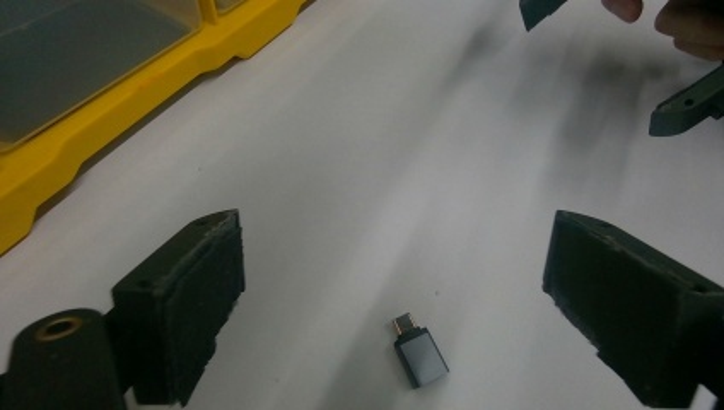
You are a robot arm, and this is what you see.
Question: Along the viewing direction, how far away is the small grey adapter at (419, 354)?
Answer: 14.0 cm.

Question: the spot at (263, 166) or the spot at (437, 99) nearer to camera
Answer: The spot at (263, 166).

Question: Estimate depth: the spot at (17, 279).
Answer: 14.4 cm.

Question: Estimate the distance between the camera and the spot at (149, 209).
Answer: 16.7 cm.

